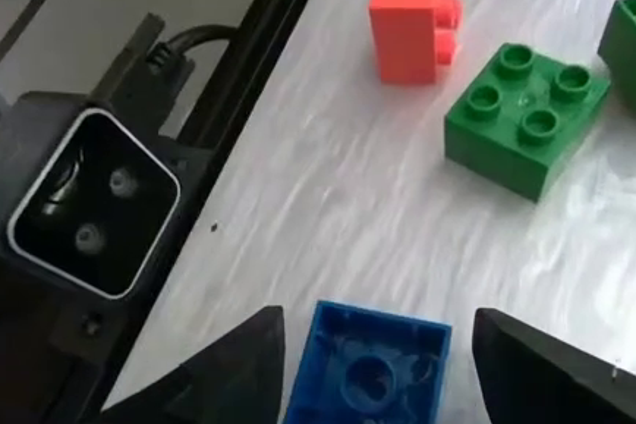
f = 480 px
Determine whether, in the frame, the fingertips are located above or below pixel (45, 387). Above.
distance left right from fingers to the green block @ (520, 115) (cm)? 3.9 centimeters to the right.
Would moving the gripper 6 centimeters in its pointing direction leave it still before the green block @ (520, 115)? No.
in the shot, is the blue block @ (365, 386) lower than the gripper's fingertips Yes.
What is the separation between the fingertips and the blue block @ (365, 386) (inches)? 0.5 inches.
